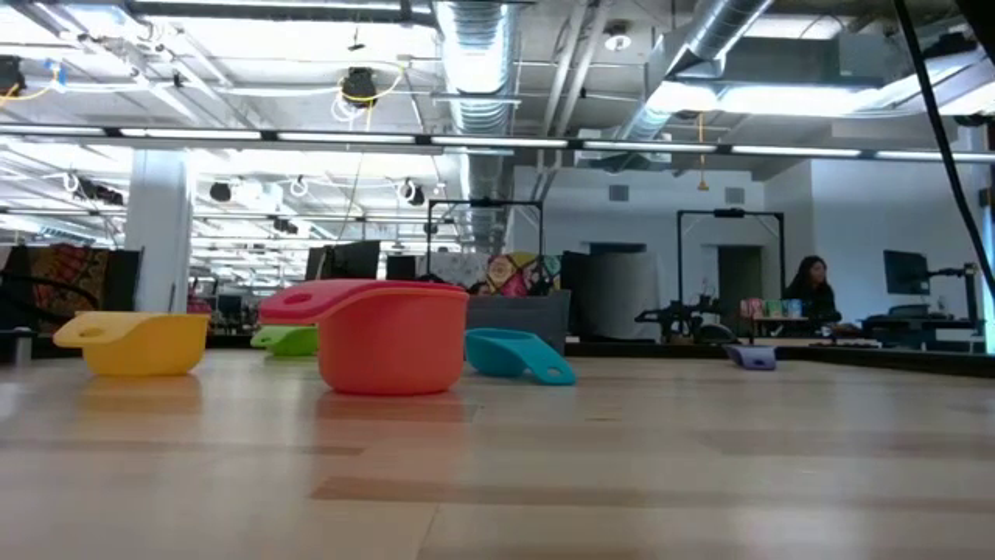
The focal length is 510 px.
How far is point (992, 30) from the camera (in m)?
0.327
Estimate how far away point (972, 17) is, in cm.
32.9
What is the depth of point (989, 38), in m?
0.331
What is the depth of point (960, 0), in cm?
32.6
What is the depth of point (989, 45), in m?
0.334
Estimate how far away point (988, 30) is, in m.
0.329
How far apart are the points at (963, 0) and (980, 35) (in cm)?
2.7
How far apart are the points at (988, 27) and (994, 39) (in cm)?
1.0
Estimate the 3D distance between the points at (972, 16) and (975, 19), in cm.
0.3
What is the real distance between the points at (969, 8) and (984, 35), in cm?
2.1
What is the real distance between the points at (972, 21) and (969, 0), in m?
0.014
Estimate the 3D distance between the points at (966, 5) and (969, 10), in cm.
0.4
